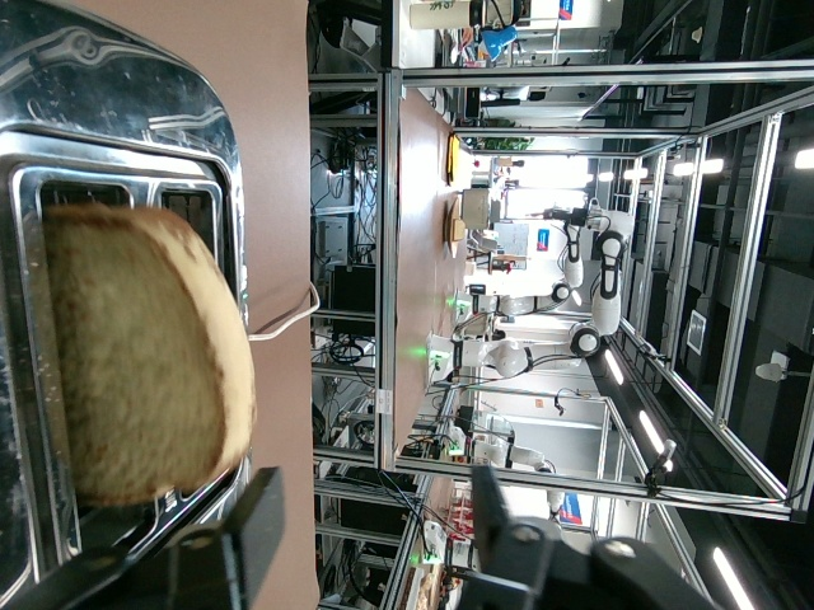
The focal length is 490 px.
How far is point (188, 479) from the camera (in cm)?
16.2
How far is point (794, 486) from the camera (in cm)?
136.3
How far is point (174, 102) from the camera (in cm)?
19.1
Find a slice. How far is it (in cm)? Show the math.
Pixel: (140, 356)
Edges: (137, 206), (169, 491)
Size in the image = sqrt((169 - 137)^2 + (491 - 206)^2) = 287 px
Physical size ≈ 9.5 cm
Depth = focal length * physical size / size in the image = 490 * 9.5 / 287 = 16.2 cm
